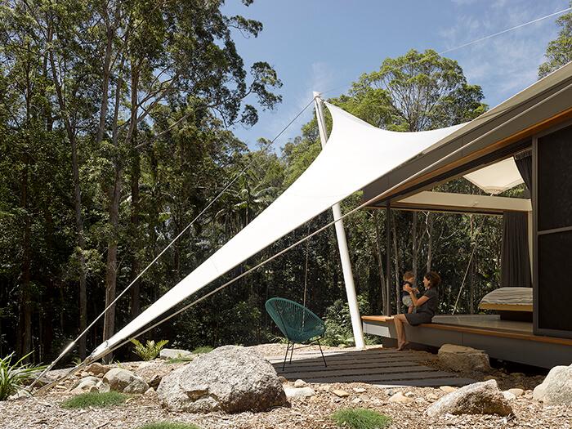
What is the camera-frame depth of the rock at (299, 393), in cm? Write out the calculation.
Opposite edges: (285, 393), (315, 392)
Physical size parallel to the image plane: about 20.5 cm
Apparent size = sqrt((315 - 285)^2 + (393 - 392)^2) = 30 px
Focal length: about 520 px
Depth = focal length * physical size / apparent size = 520 * 20.5 / 30 = 355.3 cm
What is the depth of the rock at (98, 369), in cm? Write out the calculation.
Opposite edges: (88, 366), (106, 372)
Physical size parallel to the image plane: about 17.5 cm
Apparent size = sqrt((106 - 88)^2 + (372 - 366)^2) = 19 px
Depth = focal length * physical size / apparent size = 520 * 17.5 / 19 = 478.9 cm
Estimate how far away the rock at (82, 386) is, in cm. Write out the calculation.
Opposite edges: (70, 390), (98, 384)
Physical size parallel to the image plane: about 21.6 cm
Apparent size = sqrt((98 - 70)^2 + (390 - 384)^2) = 29 px
Depth = focal length * physical size / apparent size = 520 * 21.6 / 29 = 387.3 cm
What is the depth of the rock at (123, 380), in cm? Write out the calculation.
Opposite edges: (102, 379), (148, 386)
Physical size parallel to the image plane: about 33.3 cm
Apparent size = sqrt((148 - 102)^2 + (386 - 379)^2) = 47 px
Depth = focal length * physical size / apparent size = 520 * 33.3 / 47 = 368.4 cm
